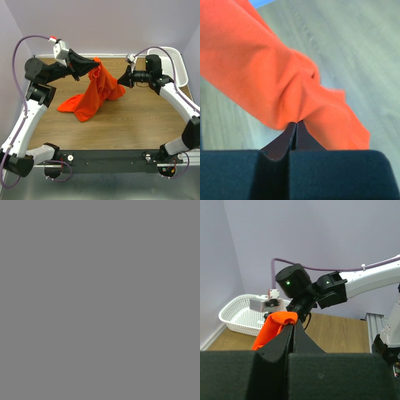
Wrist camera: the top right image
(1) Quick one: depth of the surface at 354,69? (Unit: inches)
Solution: 17.0in
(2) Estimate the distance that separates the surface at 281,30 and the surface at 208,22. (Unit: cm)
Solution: 45.3cm
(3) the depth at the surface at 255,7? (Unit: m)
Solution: 0.613m
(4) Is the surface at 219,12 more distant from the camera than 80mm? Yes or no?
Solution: Yes
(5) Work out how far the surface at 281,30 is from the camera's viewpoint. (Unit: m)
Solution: 0.543m
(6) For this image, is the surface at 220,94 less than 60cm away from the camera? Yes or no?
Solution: Yes
